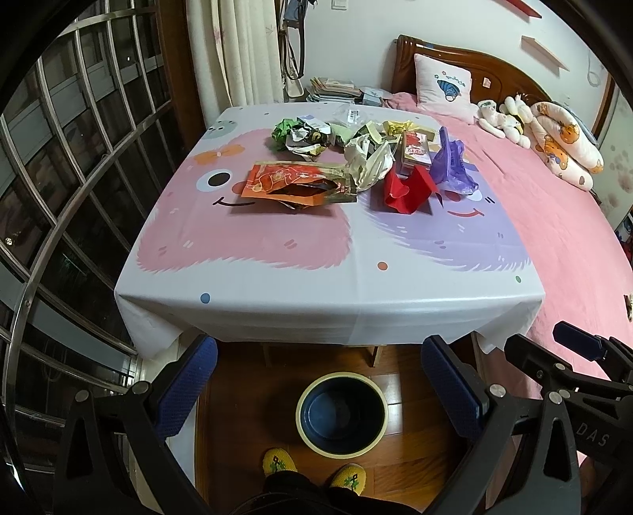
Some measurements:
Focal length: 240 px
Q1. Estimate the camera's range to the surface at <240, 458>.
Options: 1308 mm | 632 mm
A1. 632 mm

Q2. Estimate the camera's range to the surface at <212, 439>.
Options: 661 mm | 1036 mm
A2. 661 mm

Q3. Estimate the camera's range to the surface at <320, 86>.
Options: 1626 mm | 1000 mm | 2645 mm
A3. 1000 mm

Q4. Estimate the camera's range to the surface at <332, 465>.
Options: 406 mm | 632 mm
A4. 632 mm

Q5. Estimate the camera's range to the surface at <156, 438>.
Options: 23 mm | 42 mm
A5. 42 mm

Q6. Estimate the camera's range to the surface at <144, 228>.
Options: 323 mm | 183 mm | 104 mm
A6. 323 mm

